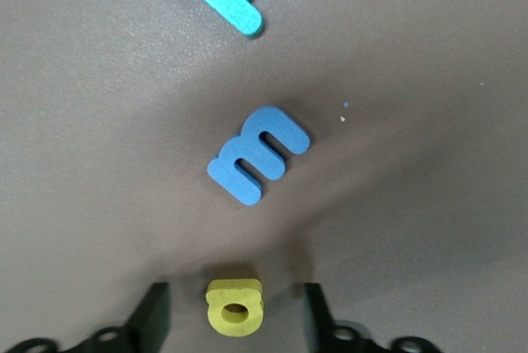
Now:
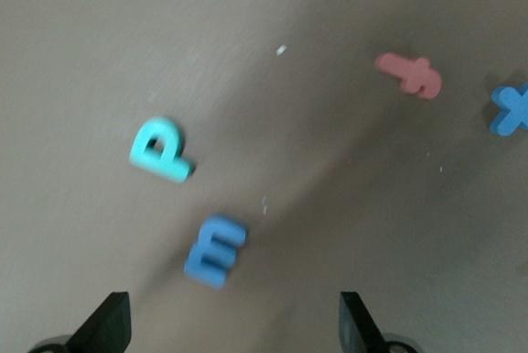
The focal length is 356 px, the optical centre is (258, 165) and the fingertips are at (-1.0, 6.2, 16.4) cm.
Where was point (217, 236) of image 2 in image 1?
[267, 136]
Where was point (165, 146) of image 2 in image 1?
out of view
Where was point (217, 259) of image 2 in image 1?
[256, 168]
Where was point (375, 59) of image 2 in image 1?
out of view
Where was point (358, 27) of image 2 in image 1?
out of view
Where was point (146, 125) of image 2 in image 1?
out of view
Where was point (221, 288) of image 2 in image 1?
[247, 208]
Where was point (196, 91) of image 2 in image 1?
out of view
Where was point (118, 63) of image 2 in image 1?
out of view
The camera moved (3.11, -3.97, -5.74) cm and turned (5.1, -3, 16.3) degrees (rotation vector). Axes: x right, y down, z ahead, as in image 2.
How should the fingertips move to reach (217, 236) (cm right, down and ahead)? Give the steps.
Match in image 1: (267, 136)
Lens distortion: small
Without the rotation = (267, 136) rotated by (-5.1, 3, -16.3) degrees = (281, 163)
Disparity in y = 163 − 236 = -73 px
Pixels from centre = 163 − 165 = -2 px
Depth = (focal length × move down − pixels from centre × move ahead) ÷ disparity = (356 × (-3.97) − (-2) × (-5.74)) ÷ (-73) = (-1413.32 − 11.48) ÷ (-73) = -1424.8 ÷ (-73) = 19.5 cm
Right of the camera = (x − centre x) × depth ÷ focal length = (217 − 258) × 19.5 ÷ 356 = -2.2 cm
Down from the camera = (y − centre y) × depth ÷ focal length = (236 − 165) × 19.5 ÷ 356 = 3.9 cm
From the fingertips = (right, down, depth) − fingertips = (-2.2, 3.9, 19.5) − (-1.0, 6.2, 16.4) = (-1.2, -2.3, 3.1) cm
Between the fingers? no
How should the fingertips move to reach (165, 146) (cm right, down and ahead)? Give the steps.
Match in image 1: out of view, so can't triangulate
Estimated depth ≈ 17.9 cm
Right of the camera = (x − centre x) × depth ÷ focal length = (165 − 258) × 17.9 ÷ 356 = -4.7 cm
Down from the camera = (y − centre y) × depth ÷ focal length = (146 − 165) × 17.9 ÷ 356 = -1.0 cm
From the fingertips = (right, down, depth) − fingertips = (-4.7, -1.0, 17.9) − (-1.0, 6.2, 16.4) = (-3.7, -7.2, 1.5) cm
Between the fingers? no
